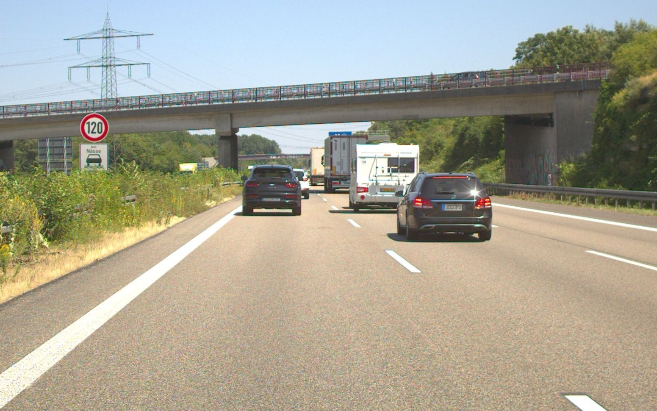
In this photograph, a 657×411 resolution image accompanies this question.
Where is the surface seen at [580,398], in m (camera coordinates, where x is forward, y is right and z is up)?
(9.83, 1.70, -1.29)

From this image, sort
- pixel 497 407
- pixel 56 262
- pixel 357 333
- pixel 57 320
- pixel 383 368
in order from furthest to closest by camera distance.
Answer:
pixel 56 262, pixel 57 320, pixel 357 333, pixel 383 368, pixel 497 407

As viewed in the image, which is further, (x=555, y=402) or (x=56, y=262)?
(x=56, y=262)

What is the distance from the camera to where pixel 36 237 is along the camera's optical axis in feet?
81.9

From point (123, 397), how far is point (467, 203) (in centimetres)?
2030

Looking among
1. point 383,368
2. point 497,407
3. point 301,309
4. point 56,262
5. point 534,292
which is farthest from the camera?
point 56,262

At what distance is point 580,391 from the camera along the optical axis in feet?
33.2

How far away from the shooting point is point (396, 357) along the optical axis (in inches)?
465

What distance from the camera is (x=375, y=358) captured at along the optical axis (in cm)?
1175

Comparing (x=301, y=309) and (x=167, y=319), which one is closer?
(x=167, y=319)

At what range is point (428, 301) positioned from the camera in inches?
663

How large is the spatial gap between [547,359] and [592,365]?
40 cm

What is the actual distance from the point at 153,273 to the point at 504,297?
574cm

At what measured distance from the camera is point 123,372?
10.8 m

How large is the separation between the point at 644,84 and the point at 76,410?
63.1m

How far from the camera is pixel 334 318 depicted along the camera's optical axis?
15.0 meters

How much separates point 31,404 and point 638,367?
479 centimetres

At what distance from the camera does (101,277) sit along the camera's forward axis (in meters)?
20.2

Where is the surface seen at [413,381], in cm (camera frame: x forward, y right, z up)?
(1053, 61, -127)

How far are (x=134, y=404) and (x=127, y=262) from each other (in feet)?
46.4

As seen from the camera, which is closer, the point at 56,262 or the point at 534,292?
the point at 534,292

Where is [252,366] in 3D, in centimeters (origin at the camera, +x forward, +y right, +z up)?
(1124, -59, -124)

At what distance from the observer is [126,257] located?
2475 centimetres
